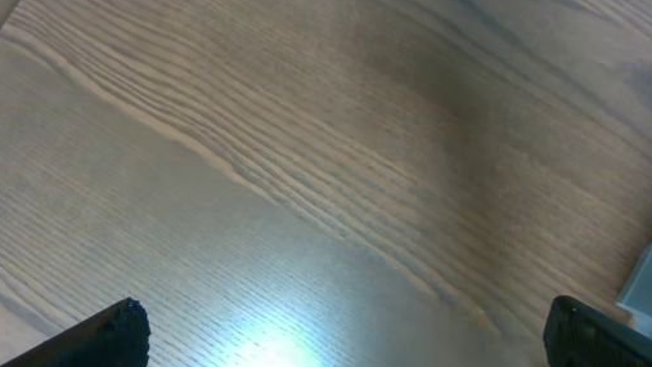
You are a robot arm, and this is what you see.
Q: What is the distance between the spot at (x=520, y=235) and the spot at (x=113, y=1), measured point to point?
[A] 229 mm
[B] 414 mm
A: [B] 414 mm
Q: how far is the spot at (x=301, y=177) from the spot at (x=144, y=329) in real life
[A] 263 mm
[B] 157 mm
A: [A] 263 mm
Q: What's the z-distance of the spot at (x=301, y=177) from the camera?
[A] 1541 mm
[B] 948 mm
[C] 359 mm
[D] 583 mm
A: [C] 359 mm
